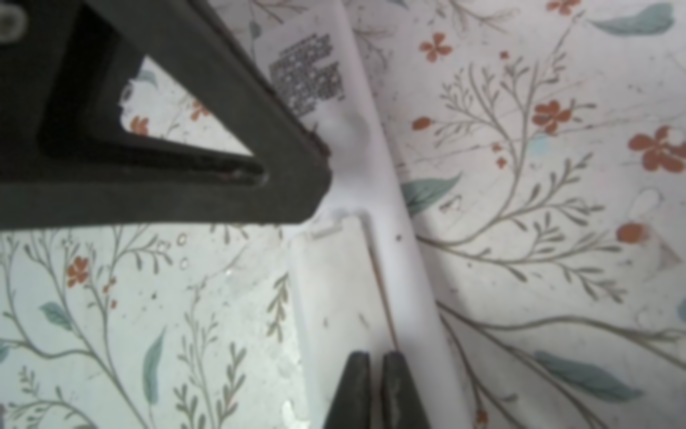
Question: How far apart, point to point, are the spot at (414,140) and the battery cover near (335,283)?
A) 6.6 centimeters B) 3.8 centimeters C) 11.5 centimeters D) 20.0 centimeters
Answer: A)

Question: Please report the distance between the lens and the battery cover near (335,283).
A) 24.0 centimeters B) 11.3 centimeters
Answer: B)

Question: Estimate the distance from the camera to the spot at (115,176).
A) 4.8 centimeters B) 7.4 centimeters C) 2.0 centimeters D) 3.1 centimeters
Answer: B)

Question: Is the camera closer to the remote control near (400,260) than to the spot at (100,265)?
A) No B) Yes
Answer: B)

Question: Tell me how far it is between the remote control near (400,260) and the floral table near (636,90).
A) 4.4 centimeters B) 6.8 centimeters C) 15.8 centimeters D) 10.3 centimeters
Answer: D)

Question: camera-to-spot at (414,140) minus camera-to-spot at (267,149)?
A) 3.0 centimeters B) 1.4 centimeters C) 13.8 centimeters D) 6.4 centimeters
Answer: D)

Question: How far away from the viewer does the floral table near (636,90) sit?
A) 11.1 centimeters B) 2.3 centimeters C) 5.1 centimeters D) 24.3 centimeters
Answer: A)

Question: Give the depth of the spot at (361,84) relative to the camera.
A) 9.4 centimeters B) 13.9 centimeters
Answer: B)

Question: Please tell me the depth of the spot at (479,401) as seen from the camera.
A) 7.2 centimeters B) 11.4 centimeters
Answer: B)

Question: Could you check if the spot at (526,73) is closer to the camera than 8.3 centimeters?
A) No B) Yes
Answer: A)

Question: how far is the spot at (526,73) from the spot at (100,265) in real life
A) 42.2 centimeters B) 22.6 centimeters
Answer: B)

